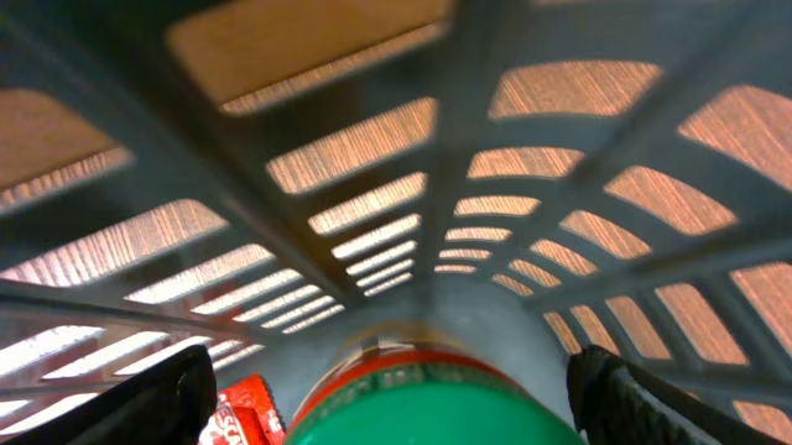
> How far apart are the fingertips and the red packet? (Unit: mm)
112
